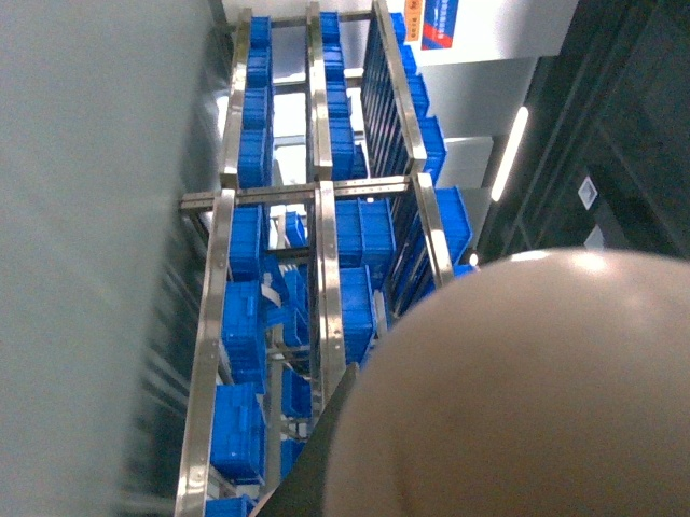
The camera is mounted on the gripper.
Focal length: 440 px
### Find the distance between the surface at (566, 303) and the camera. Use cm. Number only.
6.5

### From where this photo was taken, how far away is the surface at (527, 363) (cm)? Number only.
6.1

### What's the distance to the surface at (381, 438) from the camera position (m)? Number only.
0.069

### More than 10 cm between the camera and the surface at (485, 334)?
no

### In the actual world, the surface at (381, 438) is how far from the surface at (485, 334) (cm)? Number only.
2.3

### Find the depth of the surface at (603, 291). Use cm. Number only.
6.5

